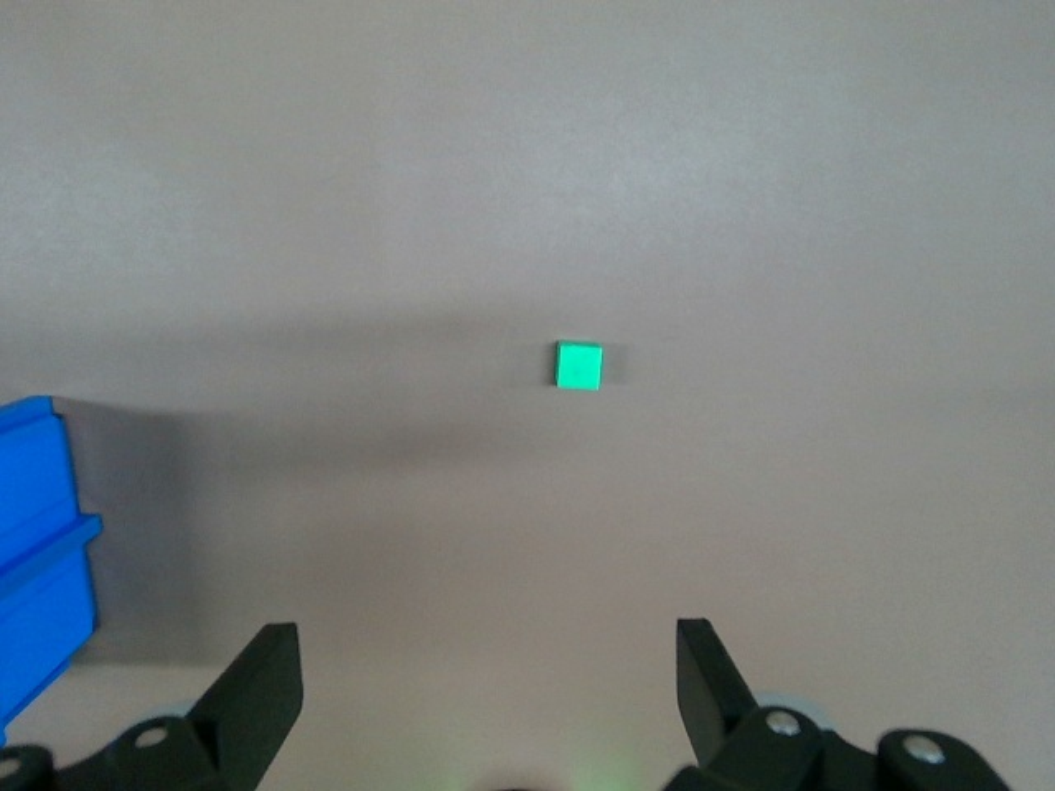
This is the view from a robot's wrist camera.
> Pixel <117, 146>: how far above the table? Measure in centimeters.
0.0 centimeters
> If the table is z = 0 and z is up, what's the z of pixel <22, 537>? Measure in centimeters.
7.8 centimeters
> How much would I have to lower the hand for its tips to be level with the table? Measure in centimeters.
41.2 centimeters
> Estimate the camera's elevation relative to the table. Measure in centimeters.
55.6 centimeters
